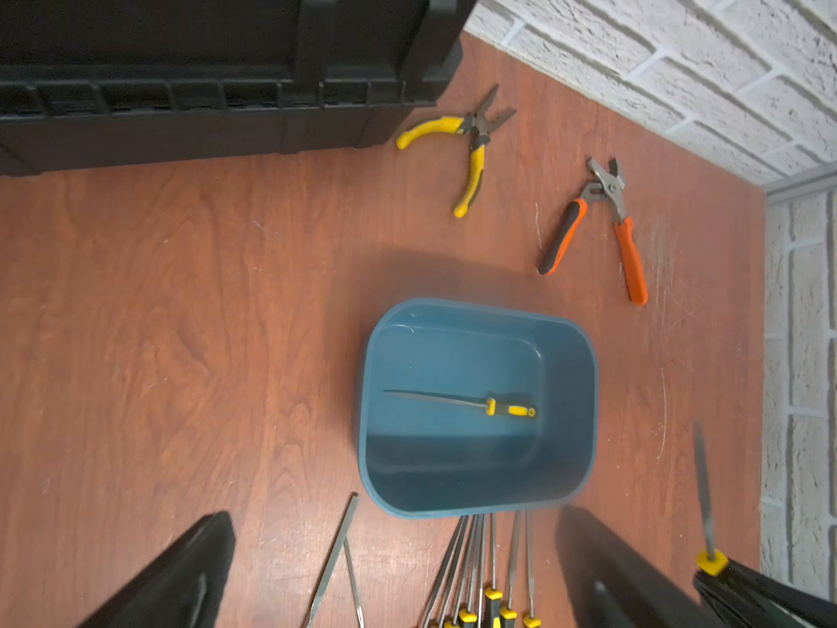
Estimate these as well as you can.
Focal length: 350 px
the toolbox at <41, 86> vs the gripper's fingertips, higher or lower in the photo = Higher.
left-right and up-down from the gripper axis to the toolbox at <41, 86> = 17 cm left and 11 cm up.
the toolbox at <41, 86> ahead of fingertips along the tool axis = 14 cm.
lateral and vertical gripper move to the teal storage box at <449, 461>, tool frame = 5 cm right and 19 cm down.
